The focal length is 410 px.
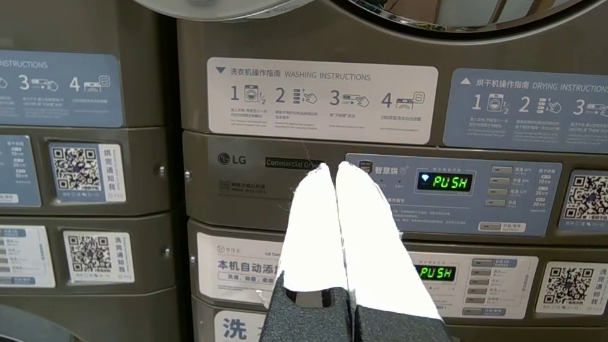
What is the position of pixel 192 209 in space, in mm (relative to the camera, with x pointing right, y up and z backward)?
(-161, -55, -592)

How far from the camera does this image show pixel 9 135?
0.554m

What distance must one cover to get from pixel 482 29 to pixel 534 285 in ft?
1.190

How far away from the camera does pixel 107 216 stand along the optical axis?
0.597m

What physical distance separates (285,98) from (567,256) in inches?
17.74

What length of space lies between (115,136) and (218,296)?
0.892 ft

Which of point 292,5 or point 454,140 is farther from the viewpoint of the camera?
point 454,140

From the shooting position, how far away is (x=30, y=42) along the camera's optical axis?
0.526 m

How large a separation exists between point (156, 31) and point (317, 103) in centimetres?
23.7

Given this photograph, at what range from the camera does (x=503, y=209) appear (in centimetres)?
54.6

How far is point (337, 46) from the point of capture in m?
0.500

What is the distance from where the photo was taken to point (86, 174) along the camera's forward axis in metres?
0.577

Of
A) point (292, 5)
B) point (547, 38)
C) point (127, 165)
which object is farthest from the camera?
point (127, 165)

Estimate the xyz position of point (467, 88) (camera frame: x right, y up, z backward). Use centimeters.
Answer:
(19.6, 9.9, -50.4)

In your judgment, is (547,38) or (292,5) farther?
(547,38)

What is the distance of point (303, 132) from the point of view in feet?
1.735

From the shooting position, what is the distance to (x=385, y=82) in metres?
0.507

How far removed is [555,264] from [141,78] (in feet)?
2.058

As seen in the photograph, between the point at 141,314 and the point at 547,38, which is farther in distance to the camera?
the point at 141,314

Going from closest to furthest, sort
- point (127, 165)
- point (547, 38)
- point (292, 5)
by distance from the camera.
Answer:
point (292, 5), point (547, 38), point (127, 165)

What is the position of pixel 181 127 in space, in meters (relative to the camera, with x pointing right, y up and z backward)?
(-0.181, 0.064, -0.612)

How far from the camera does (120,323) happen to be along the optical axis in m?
0.647

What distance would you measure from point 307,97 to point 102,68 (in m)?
0.270
